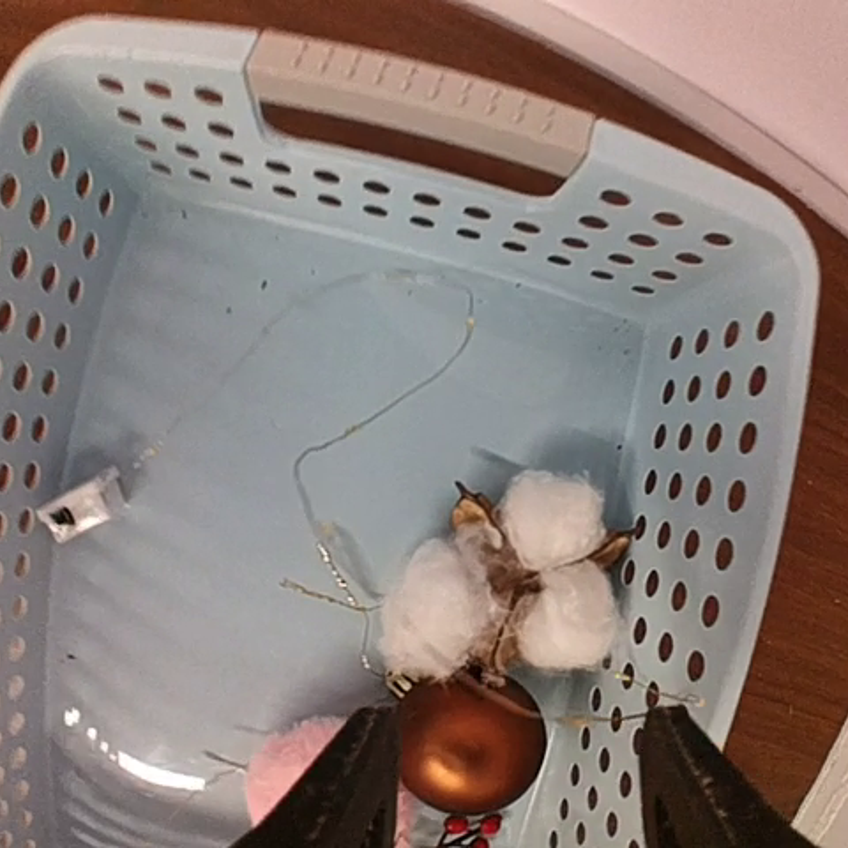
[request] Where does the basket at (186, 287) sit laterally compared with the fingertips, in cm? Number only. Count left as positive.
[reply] 11
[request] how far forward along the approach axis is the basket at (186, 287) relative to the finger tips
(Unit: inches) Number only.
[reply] 5
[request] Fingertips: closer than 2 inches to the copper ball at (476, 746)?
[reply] No.
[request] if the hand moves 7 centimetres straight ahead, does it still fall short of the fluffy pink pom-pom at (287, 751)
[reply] No.
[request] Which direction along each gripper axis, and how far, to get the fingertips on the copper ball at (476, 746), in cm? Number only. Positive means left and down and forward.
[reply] 1, 6, 4
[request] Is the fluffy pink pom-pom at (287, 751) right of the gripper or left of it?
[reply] left
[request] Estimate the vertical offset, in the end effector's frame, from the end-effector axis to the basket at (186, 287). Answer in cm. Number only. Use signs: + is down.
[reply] -6
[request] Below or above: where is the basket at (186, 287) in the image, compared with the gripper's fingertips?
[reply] Above.
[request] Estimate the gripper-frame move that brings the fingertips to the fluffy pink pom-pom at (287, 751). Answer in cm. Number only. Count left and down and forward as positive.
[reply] 7, 7, 4
